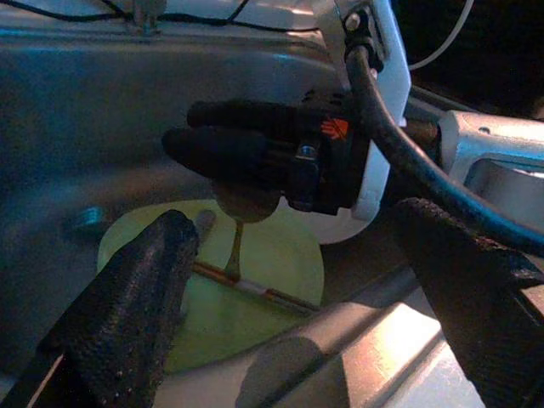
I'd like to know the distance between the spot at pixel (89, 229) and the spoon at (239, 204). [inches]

Approximately 10.6 in.

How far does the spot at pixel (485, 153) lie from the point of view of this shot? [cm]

Approximately 14.7 cm.

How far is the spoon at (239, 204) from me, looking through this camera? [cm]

Approximately 18.6 cm.

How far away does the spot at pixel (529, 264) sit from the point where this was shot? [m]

Approximately 0.066 m.

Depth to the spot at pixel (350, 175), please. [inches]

Approximately 5.9 in.

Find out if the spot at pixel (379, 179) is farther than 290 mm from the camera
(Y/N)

N.

